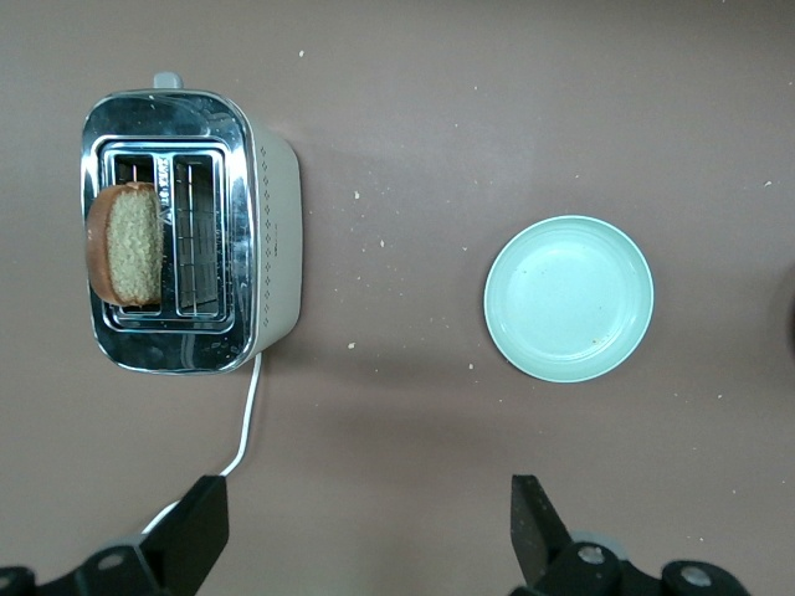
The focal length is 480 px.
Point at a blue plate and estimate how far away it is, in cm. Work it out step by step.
Pixel: (569, 288)
Endpoints: (485, 299), (652, 299)
Apparent size = 652 - 485 = 167 px
Physical size ≈ 19.7 cm
Distance = focal length · physical size / apparent size = 480 · 19.7 / 167 = 56.6 cm
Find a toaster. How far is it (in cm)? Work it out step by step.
Pixel: (225, 179)
Endpoints: (187, 90), (198, 373)
Apparent size = √((198 - 187)² + (373 - 90)²) = 283 px
Physical size ≈ 24.1 cm
Distance = focal length · physical size / apparent size = 480 · 24.1 / 283 = 40.9 cm
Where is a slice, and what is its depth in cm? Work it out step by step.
Pixel: (122, 222)
Endpoints: (124, 185), (124, 304)
Apparent size = 304 - 185 = 119 px
Physical size ≈ 9.8 cm
Distance = focal length · physical size / apparent size = 480 · 9.8 / 119 = 39.5 cm
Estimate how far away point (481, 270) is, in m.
0.584
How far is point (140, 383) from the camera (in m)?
0.618
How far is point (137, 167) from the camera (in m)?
0.420
